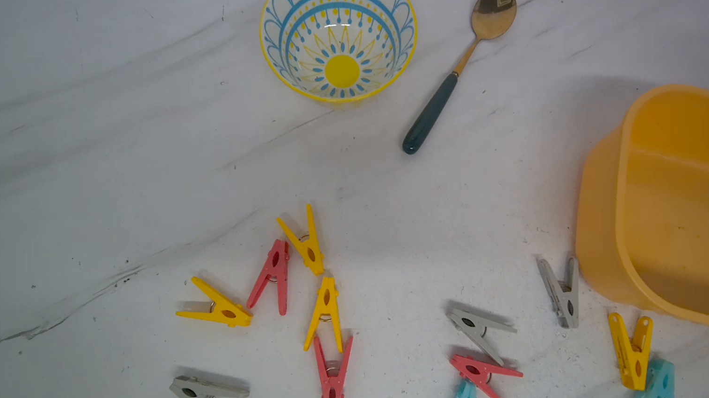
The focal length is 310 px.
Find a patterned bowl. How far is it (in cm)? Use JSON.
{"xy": [296, 32], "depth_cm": 26.7}
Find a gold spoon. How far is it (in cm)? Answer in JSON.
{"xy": [456, 74], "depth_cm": 28.8}
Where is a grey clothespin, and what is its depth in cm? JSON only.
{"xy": [560, 293], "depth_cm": 25.7}
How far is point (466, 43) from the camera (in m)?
0.304
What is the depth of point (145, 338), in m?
0.244
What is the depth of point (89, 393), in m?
0.235
